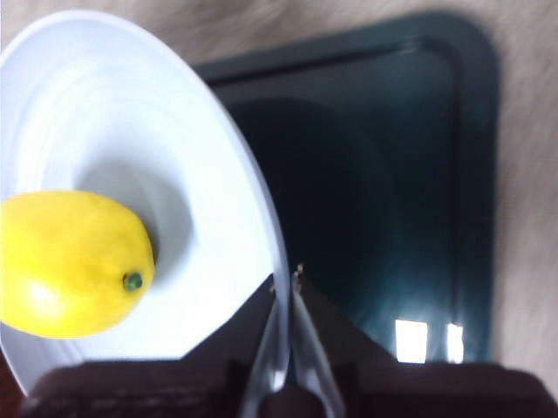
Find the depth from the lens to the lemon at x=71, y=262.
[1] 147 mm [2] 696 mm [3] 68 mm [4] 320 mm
1
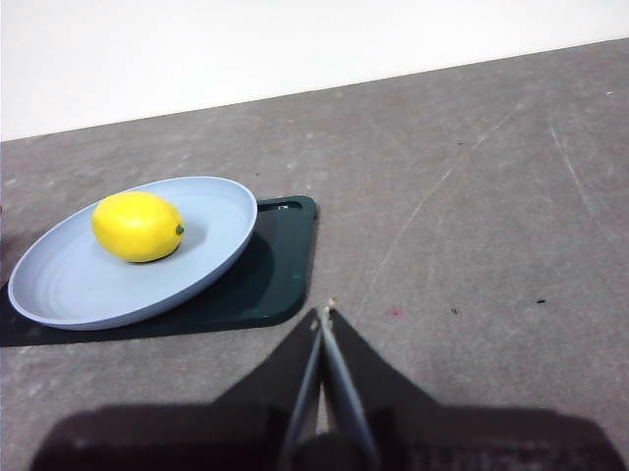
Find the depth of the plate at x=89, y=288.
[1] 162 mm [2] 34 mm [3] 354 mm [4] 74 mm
3
